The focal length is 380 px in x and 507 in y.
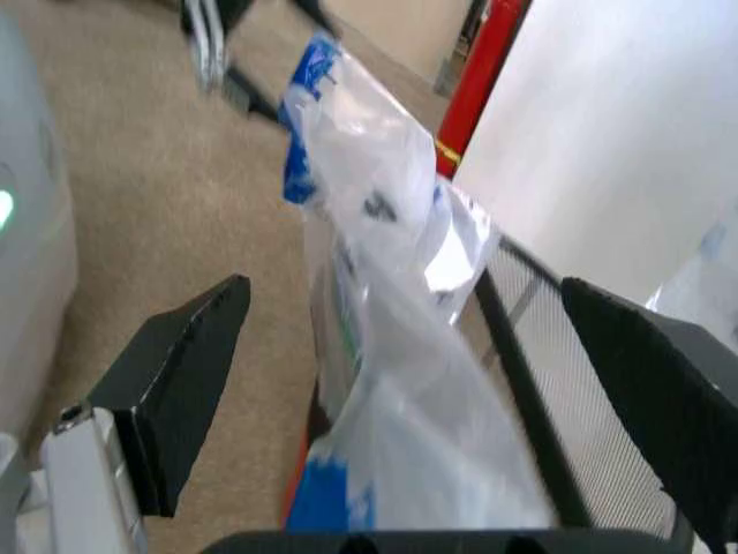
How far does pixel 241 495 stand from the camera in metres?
0.37

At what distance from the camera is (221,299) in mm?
103

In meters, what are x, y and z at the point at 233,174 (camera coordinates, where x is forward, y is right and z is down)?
(0.700, -0.250, -0.149)

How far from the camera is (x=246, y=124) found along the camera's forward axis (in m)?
0.83

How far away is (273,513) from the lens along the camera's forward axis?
1.230ft

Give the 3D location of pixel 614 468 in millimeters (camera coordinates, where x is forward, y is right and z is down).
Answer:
(468, 313, 177)

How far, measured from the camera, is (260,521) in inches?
14.33

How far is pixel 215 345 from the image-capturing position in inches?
3.83

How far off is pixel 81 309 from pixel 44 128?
0.19 metres

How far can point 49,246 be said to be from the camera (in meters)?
0.28

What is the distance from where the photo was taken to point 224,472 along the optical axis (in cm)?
37.8

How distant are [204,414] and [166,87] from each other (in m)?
0.86

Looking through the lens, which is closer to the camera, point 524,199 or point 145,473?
point 145,473

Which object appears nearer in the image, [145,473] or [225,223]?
[145,473]

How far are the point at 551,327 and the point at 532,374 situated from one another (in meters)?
0.07

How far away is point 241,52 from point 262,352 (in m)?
0.83

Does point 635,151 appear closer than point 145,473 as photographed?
No

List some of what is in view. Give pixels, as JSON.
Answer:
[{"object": "bag", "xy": [392, 346]}]
